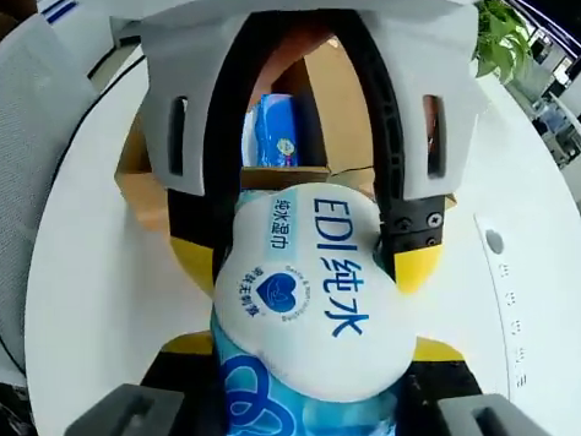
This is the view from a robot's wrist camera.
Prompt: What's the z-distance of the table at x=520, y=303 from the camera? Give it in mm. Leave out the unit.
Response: 239

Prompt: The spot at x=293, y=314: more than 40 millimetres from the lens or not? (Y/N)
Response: Y

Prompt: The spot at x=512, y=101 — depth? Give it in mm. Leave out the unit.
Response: 620

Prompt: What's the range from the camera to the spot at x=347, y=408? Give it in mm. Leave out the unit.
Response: 63

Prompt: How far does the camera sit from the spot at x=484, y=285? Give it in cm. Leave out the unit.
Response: 24.5

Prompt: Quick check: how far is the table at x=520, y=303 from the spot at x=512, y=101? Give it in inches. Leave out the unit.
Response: 33.3

